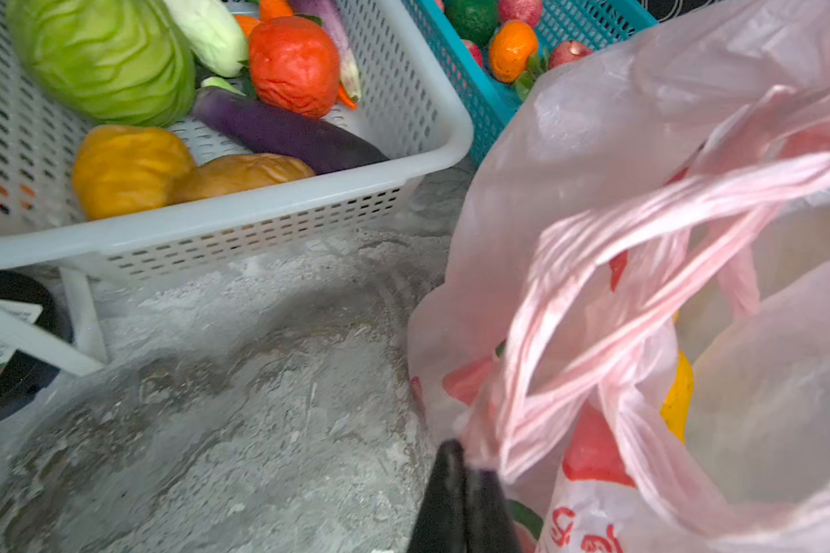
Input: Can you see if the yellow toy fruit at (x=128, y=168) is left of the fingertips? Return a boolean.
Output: True
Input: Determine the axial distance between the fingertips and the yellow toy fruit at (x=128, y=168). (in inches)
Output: 6.5 in.
